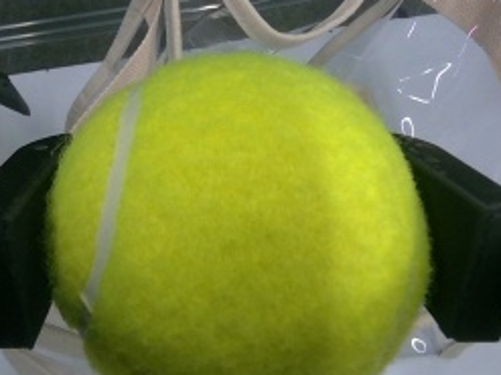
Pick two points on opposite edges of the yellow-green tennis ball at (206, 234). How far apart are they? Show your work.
Real size ~ 6.5 cm
Opposite edges: (49, 234), (426, 234)
Apparent size = 426 - 49 = 377 px
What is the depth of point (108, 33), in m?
1.185
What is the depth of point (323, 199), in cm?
6.6
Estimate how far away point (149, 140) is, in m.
0.070
